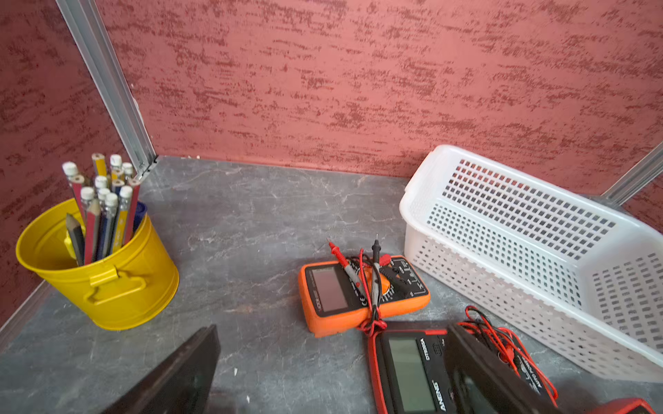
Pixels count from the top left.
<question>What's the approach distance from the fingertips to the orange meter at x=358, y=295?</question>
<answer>The orange meter at x=358, y=295 is 0.144 metres ahead.</answer>
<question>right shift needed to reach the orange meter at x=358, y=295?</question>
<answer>yes</answer>
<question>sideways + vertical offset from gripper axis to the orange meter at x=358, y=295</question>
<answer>Shift 0.036 metres right and 0.131 metres down.</answer>
